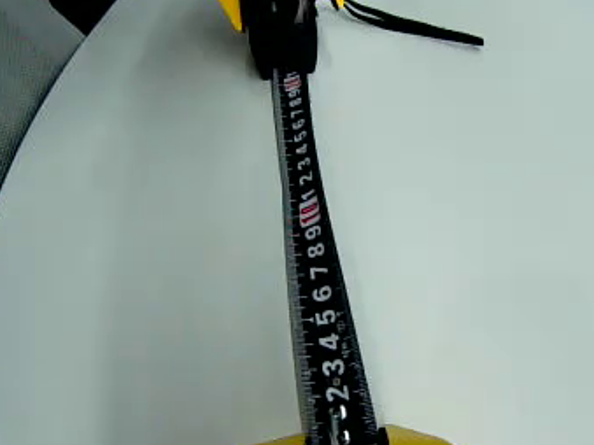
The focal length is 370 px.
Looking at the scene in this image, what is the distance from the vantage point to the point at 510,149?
0.614ft

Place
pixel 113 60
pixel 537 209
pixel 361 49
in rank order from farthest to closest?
pixel 113 60 → pixel 361 49 → pixel 537 209

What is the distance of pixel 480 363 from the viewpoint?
0.424 ft

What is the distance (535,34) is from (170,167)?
1.087 feet

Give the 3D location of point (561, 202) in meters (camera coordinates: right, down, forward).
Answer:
(0.143, -0.015, 0.165)

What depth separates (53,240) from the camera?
7.62 inches

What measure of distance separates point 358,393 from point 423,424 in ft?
0.110

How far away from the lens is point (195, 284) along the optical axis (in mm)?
165

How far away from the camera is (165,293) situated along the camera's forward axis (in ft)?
0.541

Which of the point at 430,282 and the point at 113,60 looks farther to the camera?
the point at 113,60

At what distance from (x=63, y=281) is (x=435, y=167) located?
8.38 inches

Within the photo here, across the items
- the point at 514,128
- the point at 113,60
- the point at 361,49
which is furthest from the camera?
the point at 113,60

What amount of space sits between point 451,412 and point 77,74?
1.345 ft

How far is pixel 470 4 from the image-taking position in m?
0.295

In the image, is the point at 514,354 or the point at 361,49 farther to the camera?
the point at 361,49

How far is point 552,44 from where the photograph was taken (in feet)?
0.831

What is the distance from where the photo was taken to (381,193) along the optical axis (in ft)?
0.589

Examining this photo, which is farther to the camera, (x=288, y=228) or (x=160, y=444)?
(x=288, y=228)

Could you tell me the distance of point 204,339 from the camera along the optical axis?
0.151m

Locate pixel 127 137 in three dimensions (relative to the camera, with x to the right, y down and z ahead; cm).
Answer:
(-11.7, -5.9, 23.1)

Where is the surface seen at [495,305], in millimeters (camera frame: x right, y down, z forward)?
(85, 35, 141)

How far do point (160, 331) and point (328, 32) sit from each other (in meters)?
0.247

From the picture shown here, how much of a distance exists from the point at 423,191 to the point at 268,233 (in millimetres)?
79
